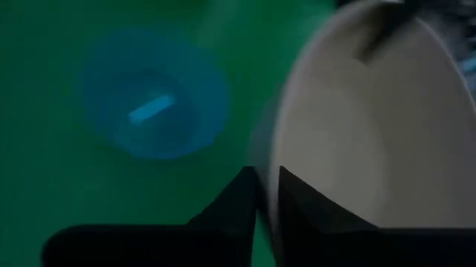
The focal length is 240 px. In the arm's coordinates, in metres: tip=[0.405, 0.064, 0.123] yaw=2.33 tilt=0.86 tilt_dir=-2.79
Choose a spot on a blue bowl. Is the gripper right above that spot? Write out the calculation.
Blue bowl: at (154, 82)
Spot straight below the gripper: (191, 206)
Gap right in the image ≈ -0.048 m
Gap up in the image ≈ 0.113 m
Image right, in the arm's axes = (cos(yaw), sin(yaw)) = (cos(2.33), sin(2.33)) = (-0.688, 0.725)
Image up, in the arm's axes = (-sin(yaw), cos(yaw)) = (-0.725, -0.688)
Move = gap right * image right + gap up * image up = -0.048 * (-0.688, 0.725) + 0.113 * (-0.725, -0.688) = (-0.049, -0.113) m
New position = tip + move = (0.405, 0.064) + (-0.049, -0.113) = (0.356, -0.049) m
Distance to move = sqrt((-0.049)^2 + (-0.113)^2) = 0.123 m
Lined up (within 0.02 m)? 0.123 >= 0.02, so no
